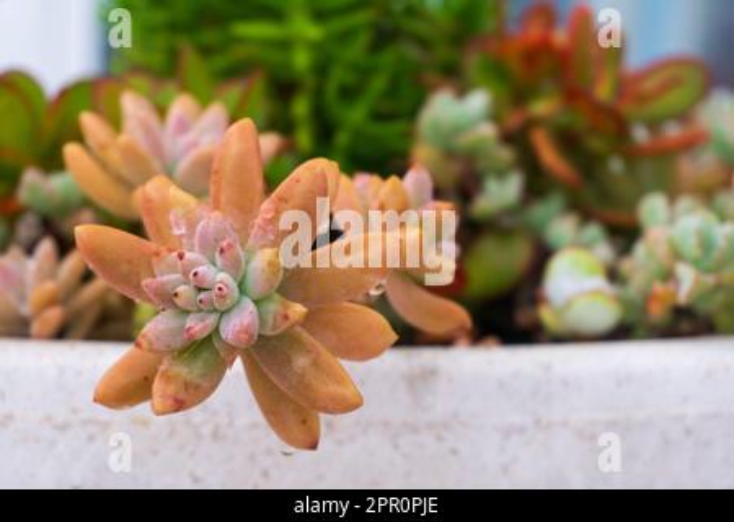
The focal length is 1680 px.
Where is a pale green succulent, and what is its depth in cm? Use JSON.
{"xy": [462, 141], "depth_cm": 60.8}
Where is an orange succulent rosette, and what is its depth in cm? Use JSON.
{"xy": [235, 296], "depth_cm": 43.9}
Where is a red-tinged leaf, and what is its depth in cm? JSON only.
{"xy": [664, 90], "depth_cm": 64.6}
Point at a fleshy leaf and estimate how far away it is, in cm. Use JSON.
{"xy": [238, 176], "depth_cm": 45.3}
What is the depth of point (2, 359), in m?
0.508
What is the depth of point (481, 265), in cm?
60.7
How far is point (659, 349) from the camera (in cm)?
52.6
